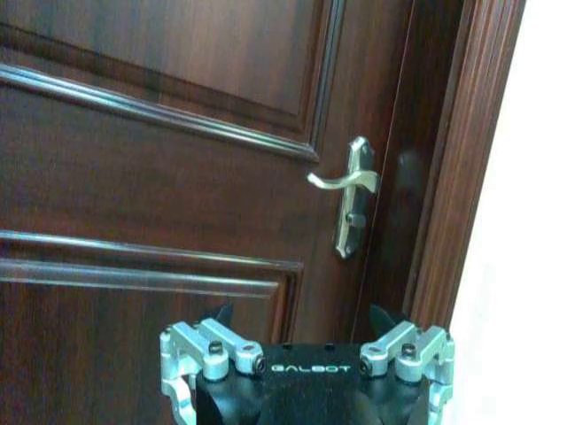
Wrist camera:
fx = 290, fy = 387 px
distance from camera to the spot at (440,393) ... 13.9 cm
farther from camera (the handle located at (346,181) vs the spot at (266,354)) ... The handle located at (346,181)
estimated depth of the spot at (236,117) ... 39.6 cm
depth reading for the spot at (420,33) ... 43.7 cm
